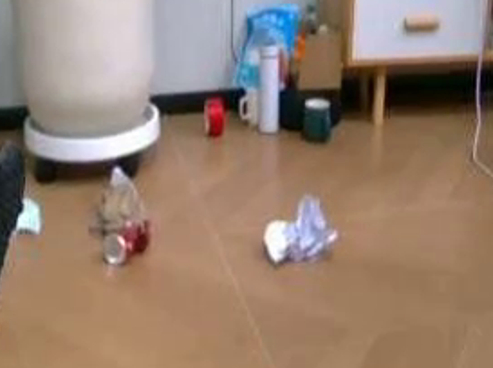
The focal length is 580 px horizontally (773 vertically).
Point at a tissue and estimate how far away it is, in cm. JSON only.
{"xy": [300, 235], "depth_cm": 127.8}
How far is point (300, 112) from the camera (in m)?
1.959
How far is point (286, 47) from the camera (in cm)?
205.9
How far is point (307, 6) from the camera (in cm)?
216.8
